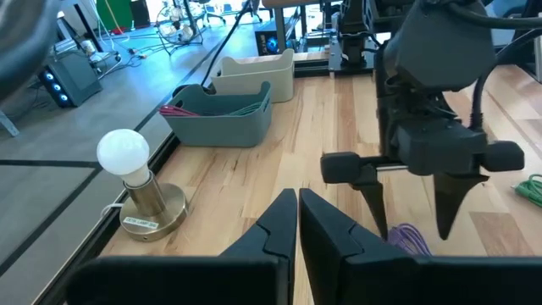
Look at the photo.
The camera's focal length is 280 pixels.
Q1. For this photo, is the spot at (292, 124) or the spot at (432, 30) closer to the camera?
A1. spot at (432, 30)

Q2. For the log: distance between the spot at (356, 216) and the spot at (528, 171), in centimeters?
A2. 25.8

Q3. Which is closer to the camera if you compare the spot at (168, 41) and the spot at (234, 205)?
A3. spot at (234, 205)

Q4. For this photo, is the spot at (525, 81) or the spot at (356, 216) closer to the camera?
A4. spot at (356, 216)

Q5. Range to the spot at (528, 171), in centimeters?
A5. 39.0

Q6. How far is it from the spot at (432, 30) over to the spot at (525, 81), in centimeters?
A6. 57.8

